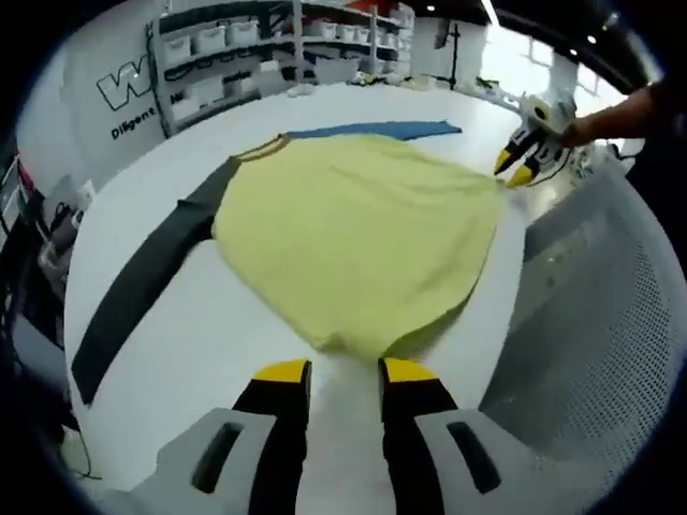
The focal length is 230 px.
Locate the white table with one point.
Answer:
[193,334]

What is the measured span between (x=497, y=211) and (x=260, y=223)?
0.310 metres

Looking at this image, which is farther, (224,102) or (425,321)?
(224,102)

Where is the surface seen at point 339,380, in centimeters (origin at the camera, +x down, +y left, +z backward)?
(8.6, 0.6, -14.3)

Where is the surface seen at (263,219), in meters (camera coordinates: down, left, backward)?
(-0.043, 0.097, -0.247)

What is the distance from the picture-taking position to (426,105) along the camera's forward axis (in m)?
0.713

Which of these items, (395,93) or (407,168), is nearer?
(407,168)

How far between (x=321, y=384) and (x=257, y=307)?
8.5 centimetres

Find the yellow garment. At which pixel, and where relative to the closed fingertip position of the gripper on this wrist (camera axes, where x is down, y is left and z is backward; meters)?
[360, 240], offset (-0.066, -0.014, -0.098)

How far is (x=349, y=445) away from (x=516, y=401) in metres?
0.124

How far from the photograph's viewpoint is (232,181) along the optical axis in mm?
314

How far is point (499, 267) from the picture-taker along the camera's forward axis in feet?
0.676

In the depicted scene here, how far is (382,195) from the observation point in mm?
272

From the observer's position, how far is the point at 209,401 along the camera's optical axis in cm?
12.4

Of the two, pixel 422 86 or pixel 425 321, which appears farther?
pixel 422 86

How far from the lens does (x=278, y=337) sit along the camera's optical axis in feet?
0.536

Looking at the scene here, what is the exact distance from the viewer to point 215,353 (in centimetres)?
15.1

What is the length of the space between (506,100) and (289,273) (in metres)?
3.921

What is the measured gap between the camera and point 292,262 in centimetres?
20.6

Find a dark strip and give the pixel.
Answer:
(144, 281)
